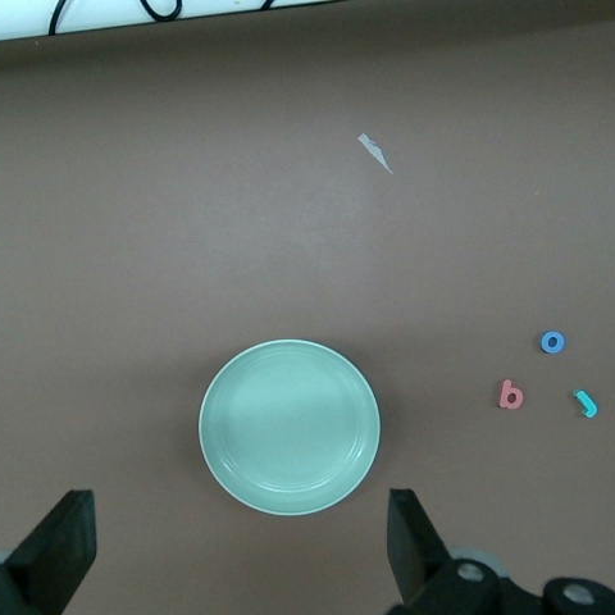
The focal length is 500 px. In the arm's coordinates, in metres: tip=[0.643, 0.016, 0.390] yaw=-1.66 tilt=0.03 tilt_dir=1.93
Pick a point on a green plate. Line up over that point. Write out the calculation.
Green plate: pixel (288, 417)
Where the gripper would land: (275, 332)
Offset right in the picture ~ 0.014 m
Offset up in the picture ~ -0.096 m
Picture right, in the arm's axes = (cos(yaw), sin(yaw)) = (cos(-1.66), sin(-1.66)) = (-0.089, -0.996)
Picture up, in the arm's axes = (-sin(yaw), cos(yaw)) = (0.996, -0.089)
Move = offset right * picture right + offset up * picture up = 0.014 * (-0.089, -0.996) + (-0.096) * (0.996, -0.089) = (-0.097, -0.005) m
New position = tip + move = (0.643, 0.016) + (-0.097, -0.005) = (0.546, 0.011) m
Length of the move = sqrt((-0.097)**2 + (-0.005)**2) = 0.097 m
Lined up already (within 0.02 m)? 0.097 >= 0.02, so no
